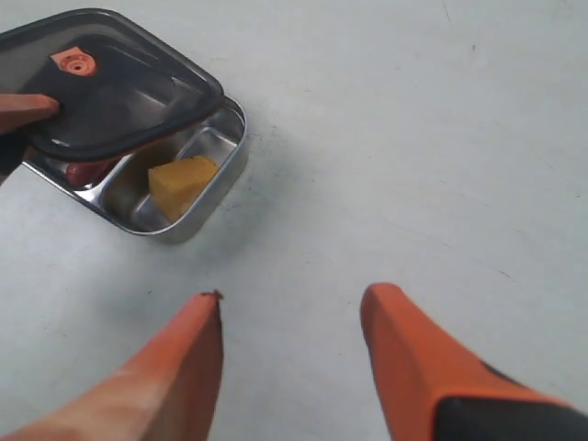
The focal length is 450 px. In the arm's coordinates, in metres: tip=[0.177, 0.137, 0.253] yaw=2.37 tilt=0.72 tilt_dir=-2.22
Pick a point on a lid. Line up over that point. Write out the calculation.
Lid: at (111, 88)
Where the gripper would land: (321, 360)
Gap right in the picture ≈ -0.132 m
Gap up in the picture ≈ 0.164 m
Picture right, in the arm's axes = (cos(yaw), sin(yaw)) = (cos(2.37), sin(2.37)) = (-0.717, 0.697)
Picture up, in the arm's axes = (-sin(yaw), cos(yaw)) = (-0.697, -0.717)
Move = gap right * picture right + gap up * picture up = -0.132 * (-0.717, 0.697) + 0.164 * (-0.697, -0.717) = (-0.020, -0.210) m
Target = tip + move = (0.177, 0.137) + (-0.020, -0.210) = (0.157, -0.073) m
Length of the move = sqrt((-0.020)^2 + (-0.210)^2) = 0.211 m
Already lined up (within 0.02 m)? 0.211 >= 0.02, so no
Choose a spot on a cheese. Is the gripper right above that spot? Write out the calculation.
Cheese: at (180, 181)
Where the gripper would land: (321, 360)
Gap right in the picture ≈ -0.124 m
Gap up in the picture ≈ 0.150 m
Picture right, in the arm's axes = (cos(yaw), sin(yaw)) = (cos(2.37), sin(2.37)) = (-0.717, 0.697)
Picture up, in the arm's axes = (-sin(yaw), cos(yaw)) = (-0.697, -0.717)
Move = gap right * picture right + gap up * picture up = -0.124 * (-0.717, 0.697) + 0.150 * (-0.697, -0.717) = (-0.016, -0.194) m
Target = tip + move = (0.177, 0.137) + (-0.016, -0.194) = (0.161, -0.057) m
Length of the move = sqrt((-0.016)^2 + (-0.194)^2) = 0.195 m
Lined up (within 0.02 m)? 0.195 >= 0.02, so no
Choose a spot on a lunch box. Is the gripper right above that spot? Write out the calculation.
Lunch box: at (216, 179)
Where the gripper would land: (321, 360)
Gap right in the picture ≈ -0.084 m
Gap up in the picture ≈ 0.141 m
Picture right, in the arm's axes = (cos(yaw), sin(yaw)) = (cos(2.37), sin(2.37)) = (-0.717, 0.697)
Picture up, in the arm's axes = (-sin(yaw), cos(yaw)) = (-0.697, -0.717)
Move = gap right * picture right + gap up * picture up = -0.084 * (-0.717, 0.697) + 0.141 * (-0.697, -0.717) = (-0.038, -0.160) m
Target = tip + move = (0.177, 0.137) + (-0.038, -0.160) = (0.139, -0.023) m
Length of the move = sqrt((-0.038)^2 + (-0.160)^2) = 0.164 m
Lined up (within 0.02 m)? 0.164 >= 0.02, so no
